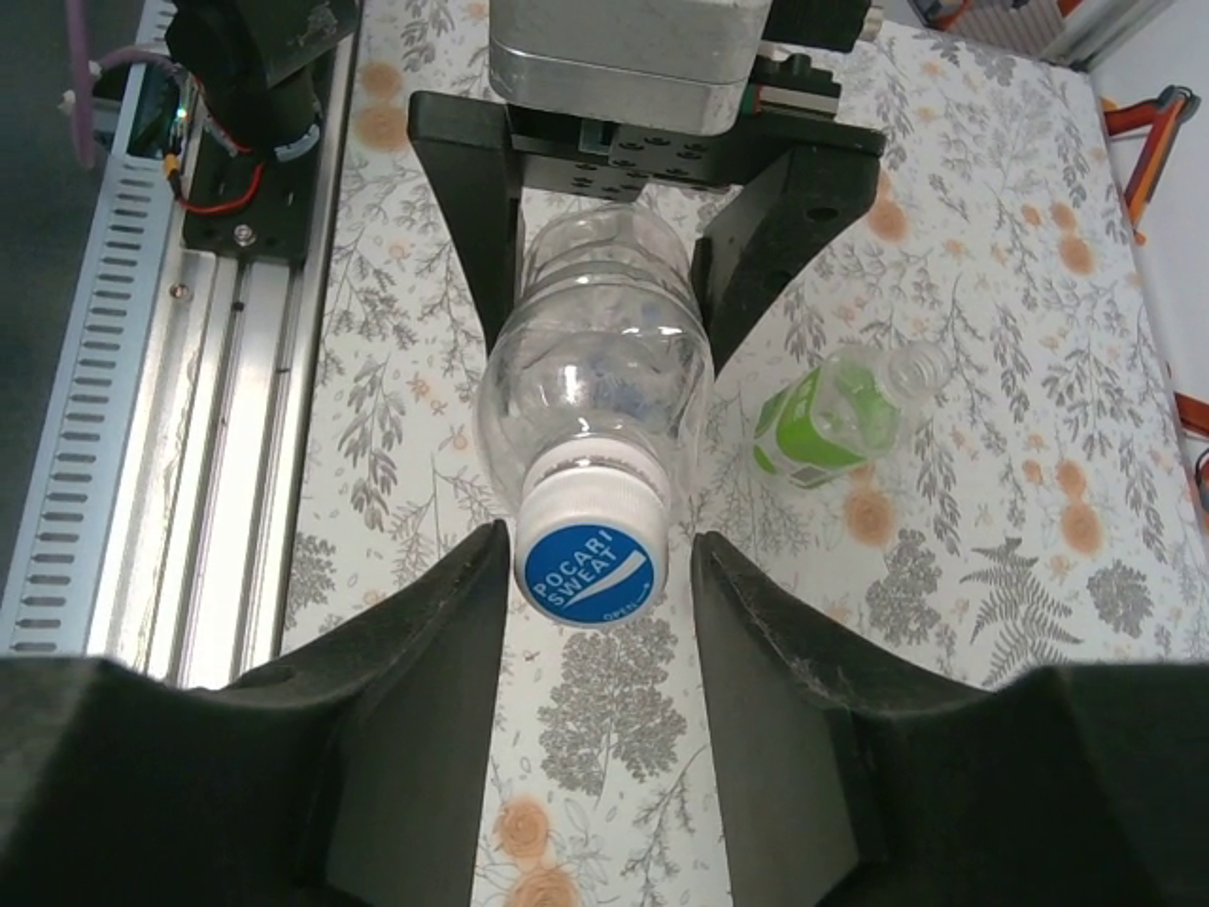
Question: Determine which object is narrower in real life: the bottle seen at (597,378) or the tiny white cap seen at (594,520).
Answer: The tiny white cap.

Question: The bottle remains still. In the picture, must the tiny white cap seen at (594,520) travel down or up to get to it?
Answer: Up.

